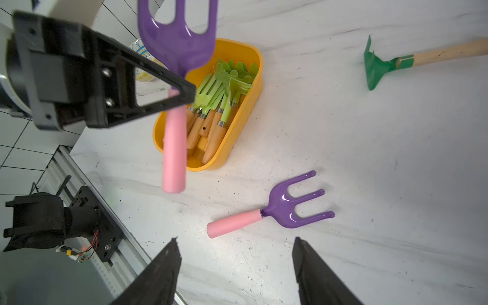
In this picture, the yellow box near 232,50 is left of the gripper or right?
Easy: left.
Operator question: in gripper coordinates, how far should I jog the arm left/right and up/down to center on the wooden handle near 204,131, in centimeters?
Move the gripper 7.2 cm to the left and 3.4 cm down.
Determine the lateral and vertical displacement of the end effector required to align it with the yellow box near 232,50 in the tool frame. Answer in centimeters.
Aligning the claw with the yellow box near 232,50 in the gripper's own frame takes 1.3 cm to the left and 10.6 cm up.
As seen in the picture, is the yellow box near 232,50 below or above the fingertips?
In the picture, the yellow box near 232,50 is above the fingertips.
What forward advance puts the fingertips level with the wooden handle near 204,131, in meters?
It's 0.269 m.
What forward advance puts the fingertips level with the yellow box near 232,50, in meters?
0.330 m along the approach axis.
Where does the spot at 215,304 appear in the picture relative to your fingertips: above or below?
In the picture, the spot at 215,304 is below the fingertips.
